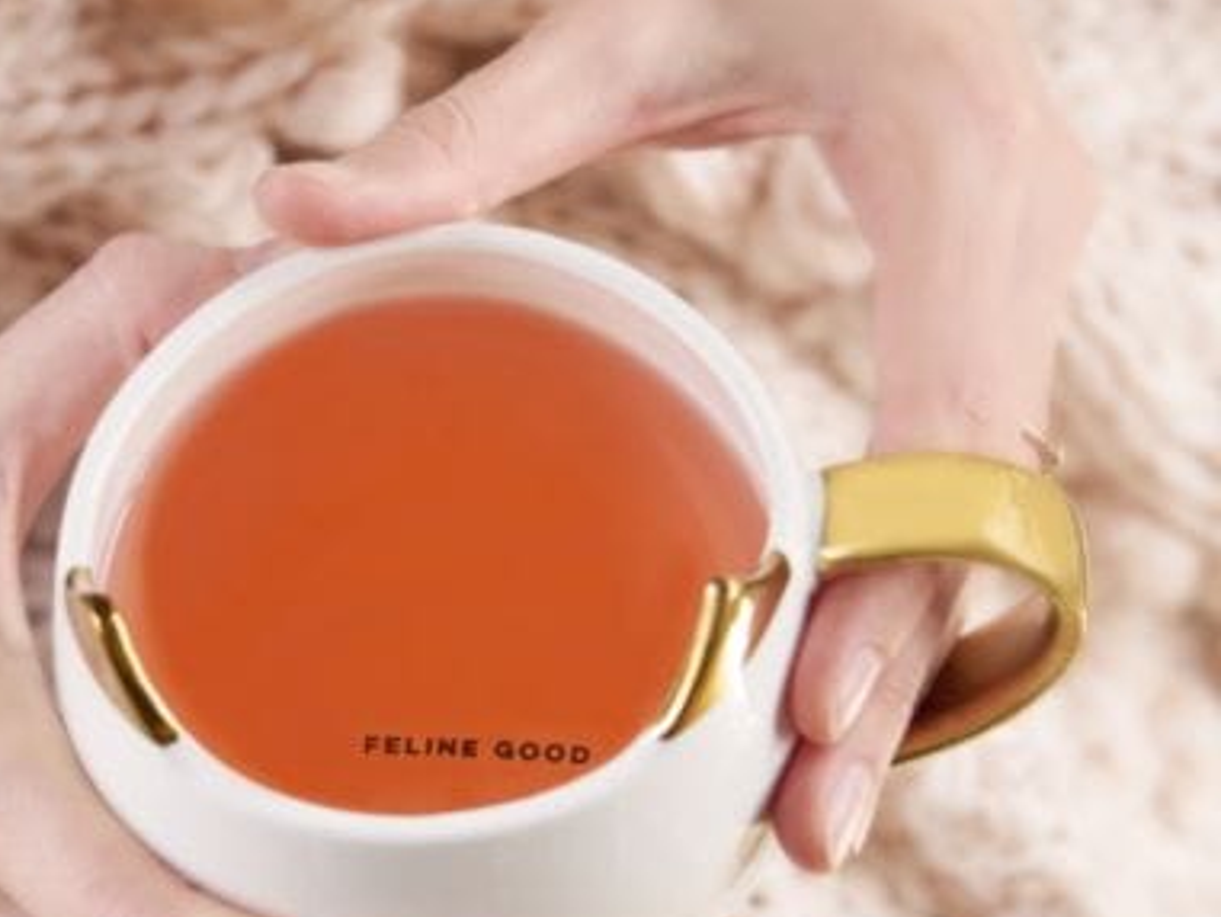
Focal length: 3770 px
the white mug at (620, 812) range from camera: 474 millimetres
